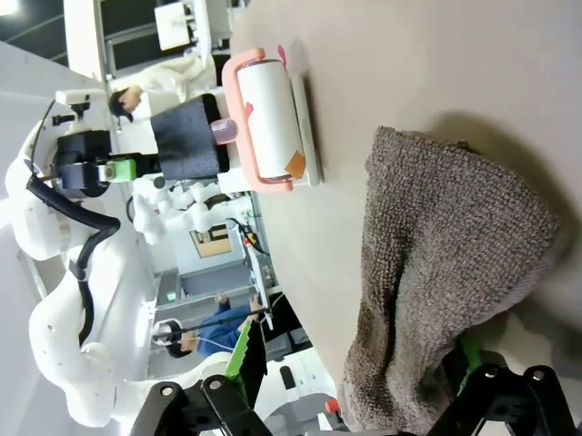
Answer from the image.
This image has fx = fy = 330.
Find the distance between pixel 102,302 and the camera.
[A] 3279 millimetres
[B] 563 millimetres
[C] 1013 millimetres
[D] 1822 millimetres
[A] 3279 millimetres
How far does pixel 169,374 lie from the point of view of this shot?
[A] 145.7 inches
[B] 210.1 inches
[A] 145.7 inches
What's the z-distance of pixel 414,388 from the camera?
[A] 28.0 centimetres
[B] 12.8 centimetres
[B] 12.8 centimetres
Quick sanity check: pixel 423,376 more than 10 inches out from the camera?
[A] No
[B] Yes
[A] No
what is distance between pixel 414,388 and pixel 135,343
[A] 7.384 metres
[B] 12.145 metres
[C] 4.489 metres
[C] 4.489 metres
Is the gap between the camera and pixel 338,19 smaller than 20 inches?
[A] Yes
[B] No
[A] Yes
